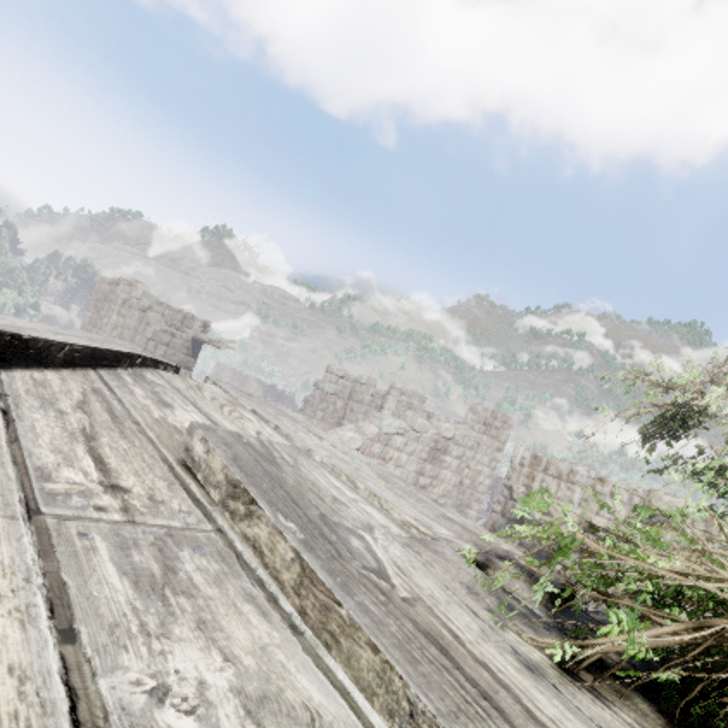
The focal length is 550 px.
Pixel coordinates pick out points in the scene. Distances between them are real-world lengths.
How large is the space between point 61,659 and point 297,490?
1163 millimetres

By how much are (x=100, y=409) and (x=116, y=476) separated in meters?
0.93

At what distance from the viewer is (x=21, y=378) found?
9.52ft

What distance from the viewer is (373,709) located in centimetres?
124

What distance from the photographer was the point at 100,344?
13.2 ft

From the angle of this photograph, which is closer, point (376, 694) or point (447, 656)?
point (376, 694)

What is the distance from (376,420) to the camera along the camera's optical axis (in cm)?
1724

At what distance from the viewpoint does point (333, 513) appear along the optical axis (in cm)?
209

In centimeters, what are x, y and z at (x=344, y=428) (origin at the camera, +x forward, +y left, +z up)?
(1695, 59, -212)

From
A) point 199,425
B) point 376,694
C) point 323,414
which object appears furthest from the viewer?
point 323,414

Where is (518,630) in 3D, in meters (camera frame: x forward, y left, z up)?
(1.85, -0.55, -0.95)

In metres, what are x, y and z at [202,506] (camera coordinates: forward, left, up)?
(2.11, 0.62, -0.56)

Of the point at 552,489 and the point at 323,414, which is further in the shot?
the point at 323,414

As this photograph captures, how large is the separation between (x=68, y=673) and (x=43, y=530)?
1.95 ft

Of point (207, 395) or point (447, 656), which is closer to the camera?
point (447, 656)

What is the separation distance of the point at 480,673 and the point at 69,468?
5.14 ft

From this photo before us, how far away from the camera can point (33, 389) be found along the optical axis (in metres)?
2.80

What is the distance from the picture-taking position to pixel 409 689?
1177 mm

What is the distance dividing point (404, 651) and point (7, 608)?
2.94ft

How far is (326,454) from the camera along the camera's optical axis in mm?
3738

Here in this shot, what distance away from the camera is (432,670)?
4.20 ft

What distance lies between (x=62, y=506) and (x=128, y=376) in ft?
7.87

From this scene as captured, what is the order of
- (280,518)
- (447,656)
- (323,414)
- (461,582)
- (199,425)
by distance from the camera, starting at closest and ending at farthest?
(447,656) < (280,518) < (461,582) < (199,425) < (323,414)
